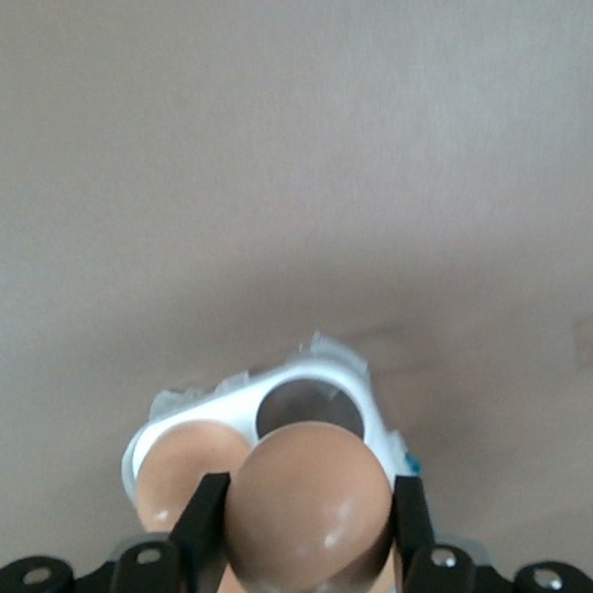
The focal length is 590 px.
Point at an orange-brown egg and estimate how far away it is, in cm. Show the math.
Position in the image: (308, 501)
Edges: (225, 520), (387, 520)
Apparent span = 387 - 225 = 162 px
Actual span ≈ 3.9 cm
Distance = focal length * actual span / apparent span = 590 * 3.9 / 162 = 14.2 cm
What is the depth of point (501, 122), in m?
0.232
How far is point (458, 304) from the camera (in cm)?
24.3
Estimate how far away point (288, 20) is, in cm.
23.0
